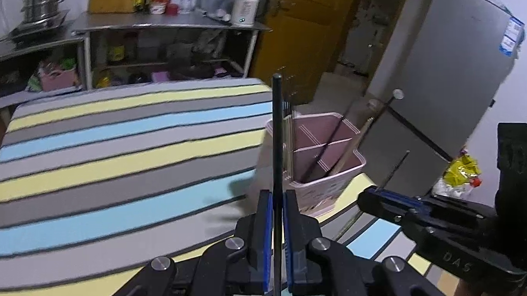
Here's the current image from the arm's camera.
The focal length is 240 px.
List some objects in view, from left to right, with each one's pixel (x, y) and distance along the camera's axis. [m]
red cup: [172, 9]; 1.255 m
pink basket: [316, 197]; 0.333 m
yellow plastic bag: [465, 169]; 1.056 m

